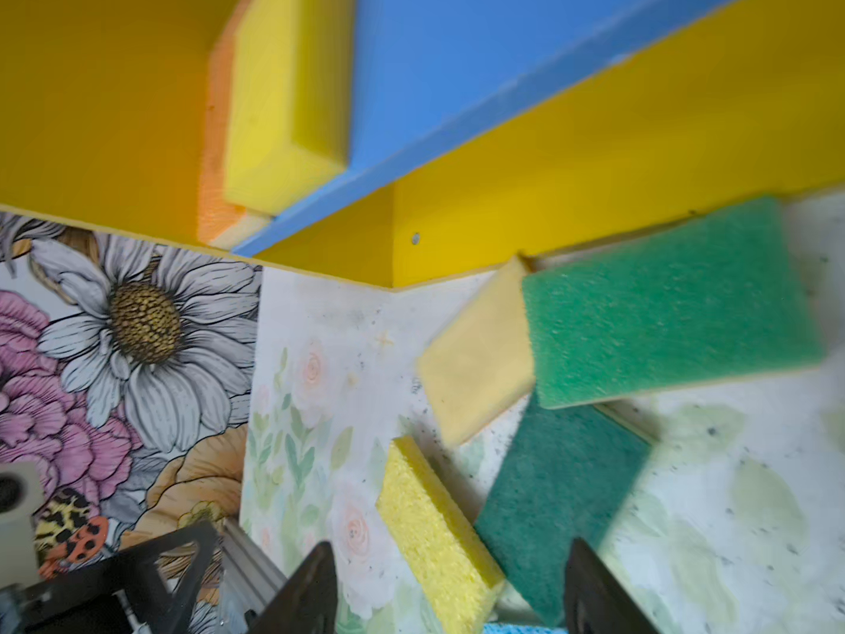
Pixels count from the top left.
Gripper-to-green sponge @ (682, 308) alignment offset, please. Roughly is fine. Right 108 mm, up 17 mm.
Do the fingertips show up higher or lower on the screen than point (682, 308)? Lower.
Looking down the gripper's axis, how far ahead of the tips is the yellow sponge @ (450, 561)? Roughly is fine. Approx. 109 mm.
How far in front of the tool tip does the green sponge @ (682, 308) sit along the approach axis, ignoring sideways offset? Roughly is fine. Approx. 104 mm.
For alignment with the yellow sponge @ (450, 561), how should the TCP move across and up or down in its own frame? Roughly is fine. Right 3 mm, down 153 mm.
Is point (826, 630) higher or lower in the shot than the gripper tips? Lower.
